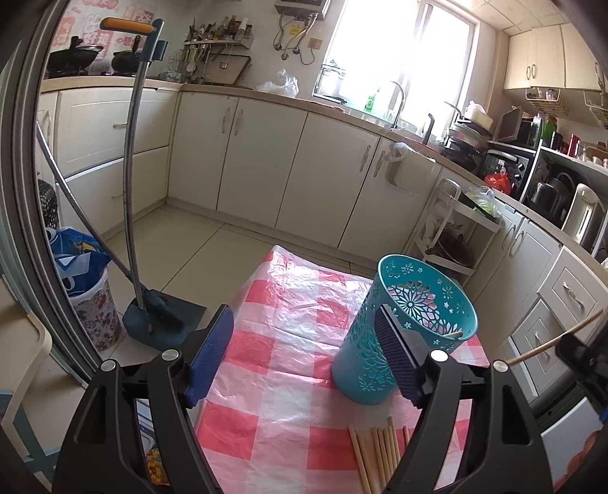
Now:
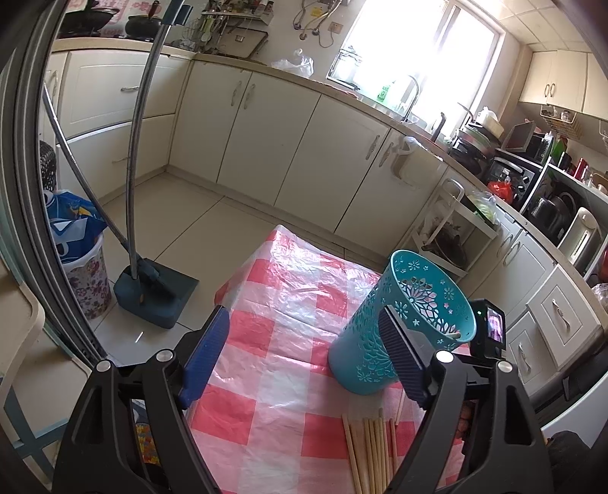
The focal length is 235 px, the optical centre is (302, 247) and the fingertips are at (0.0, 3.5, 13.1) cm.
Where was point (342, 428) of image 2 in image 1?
[350, 439]
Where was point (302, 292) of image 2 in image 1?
[301, 308]
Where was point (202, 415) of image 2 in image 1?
[205, 431]
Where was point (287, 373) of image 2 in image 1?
[289, 388]
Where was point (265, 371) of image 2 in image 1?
[267, 387]
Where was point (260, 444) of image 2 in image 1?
[264, 458]
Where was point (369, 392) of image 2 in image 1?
[376, 401]
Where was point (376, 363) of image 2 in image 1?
[375, 371]
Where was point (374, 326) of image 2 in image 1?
[368, 334]
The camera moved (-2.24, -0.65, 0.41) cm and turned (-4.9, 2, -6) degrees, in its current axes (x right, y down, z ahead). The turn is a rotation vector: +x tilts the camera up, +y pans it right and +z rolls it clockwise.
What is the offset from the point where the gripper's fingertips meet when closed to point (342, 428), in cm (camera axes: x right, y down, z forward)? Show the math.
In image 1: (350, 439)
Lens distortion: too large to triangulate
Depth by eye ≈ 20.9 cm
Right of the camera ≈ 4.7 cm
Down from the camera ≈ 21.2 cm
Offset = (right, down, depth) - fingertips = (4.7, 21.2, 20.9) - (0.0, 3.5, 13.1) = (4.7, 17.7, 7.8) cm
Would closing now pinch that exact spot? no
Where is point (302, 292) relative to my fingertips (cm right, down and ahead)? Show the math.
In image 1: (301, 308)
Lens distortion: small
Without the rotation = (301, 308) rotated by (4.9, -2, 6) degrees = (288, 286)
Parallax in x = 288 - 302 = -14 px
Pixels from centre = 288 - 302 = -14 px
Depth = (focal length × move right - pixels from centre × move ahead) / parallax = (235 × (-2.24) - (-14) × 0.41) / (-14) = (-526.4 - (-5.74)) / (-14) = -520.66 / (-14) = 37.2 cm
Right of the camera ≈ 0.0 cm
Down from the camera ≈ 7.3 cm
Offset = (right, down, depth) - fingertips = (0.0, 7.3, 37.2) - (0.0, 3.5, 13.1) = (0.0, 3.8, 24.1) cm
Would closing now pinch that exact spot? no
